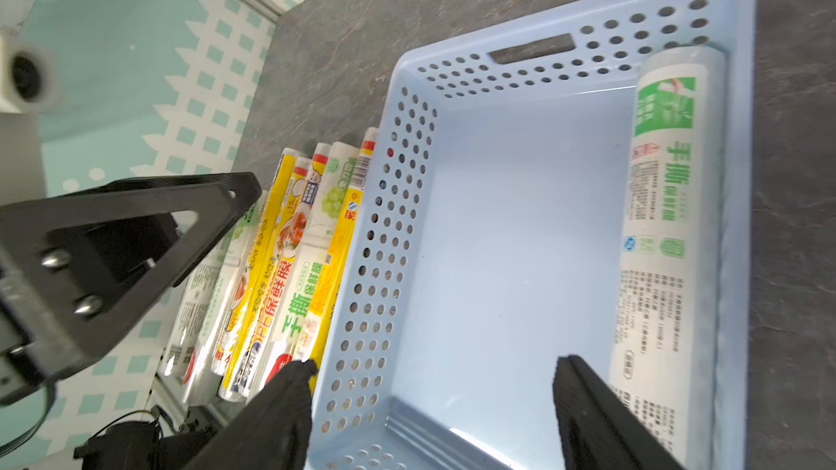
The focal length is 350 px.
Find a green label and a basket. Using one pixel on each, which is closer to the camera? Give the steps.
Green label: at (663, 110), depth ≈ 21.2 cm
Basket: at (483, 272), depth ≈ 31.0 cm
Compare the depths: 21.2 < 31.0
Answer: green label
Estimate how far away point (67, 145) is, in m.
0.606
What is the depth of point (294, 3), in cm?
81.8
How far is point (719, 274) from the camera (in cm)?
18.0
